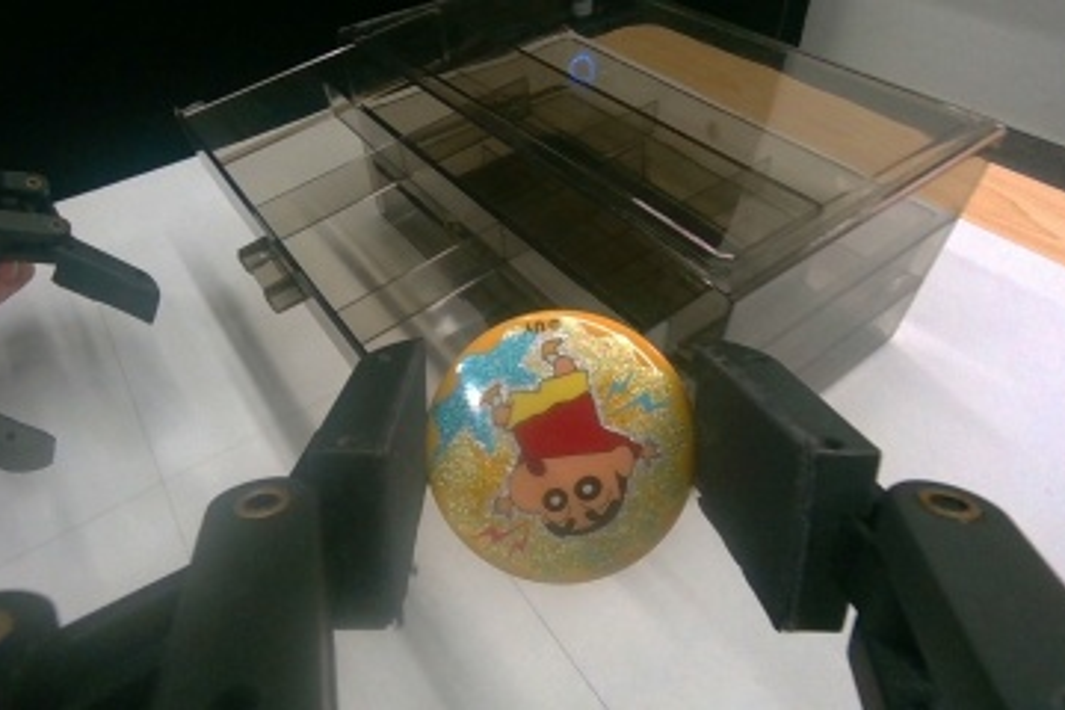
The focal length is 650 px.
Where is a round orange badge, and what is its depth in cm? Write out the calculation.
Position in the image: (560, 421)
Edges: (562, 312), (562, 581)
Size in the image = 581 - 312 = 269 px
Actual size: about 3.6 cm
Distance from the camera = focal length * actual size / size in the image = 650 * 3.6 / 269 = 8.7 cm
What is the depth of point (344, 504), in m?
0.071
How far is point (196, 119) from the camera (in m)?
0.270
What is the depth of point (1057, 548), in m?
0.214
